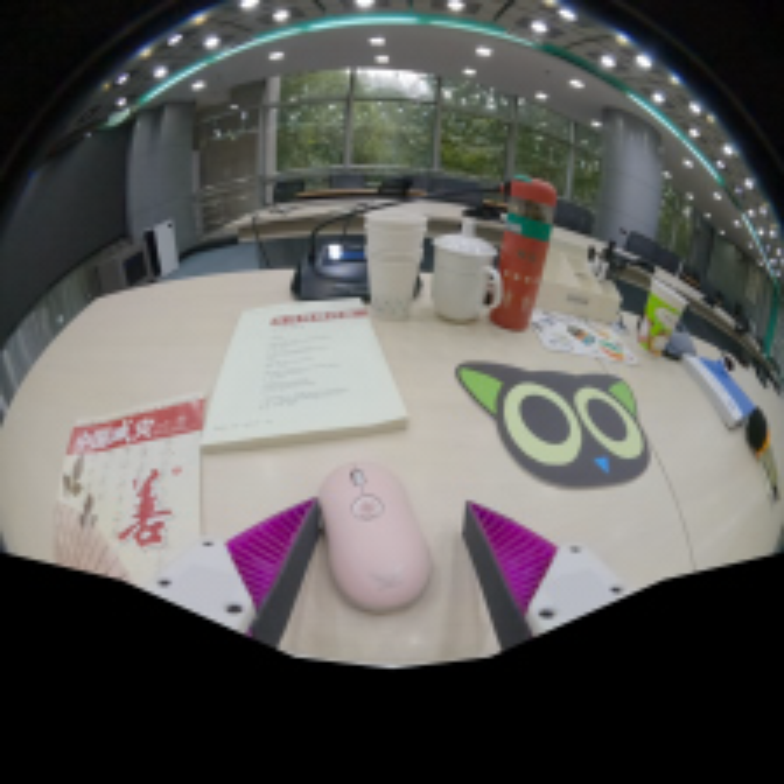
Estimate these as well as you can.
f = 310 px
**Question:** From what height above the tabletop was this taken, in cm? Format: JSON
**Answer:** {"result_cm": 19.4}

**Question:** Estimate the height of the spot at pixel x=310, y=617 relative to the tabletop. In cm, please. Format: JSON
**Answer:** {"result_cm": 0.0}

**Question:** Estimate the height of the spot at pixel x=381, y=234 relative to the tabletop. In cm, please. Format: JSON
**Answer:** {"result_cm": 12.1}

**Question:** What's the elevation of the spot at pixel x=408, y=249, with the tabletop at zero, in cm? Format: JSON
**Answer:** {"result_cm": 10.2}

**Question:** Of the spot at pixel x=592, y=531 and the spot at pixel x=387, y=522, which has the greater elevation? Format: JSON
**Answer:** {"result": "spot at pixel x=387, y=522"}

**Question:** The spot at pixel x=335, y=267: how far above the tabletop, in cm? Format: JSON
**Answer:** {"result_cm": 3.7}

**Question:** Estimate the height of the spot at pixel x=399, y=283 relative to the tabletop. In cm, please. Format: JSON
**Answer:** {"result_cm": 5.6}

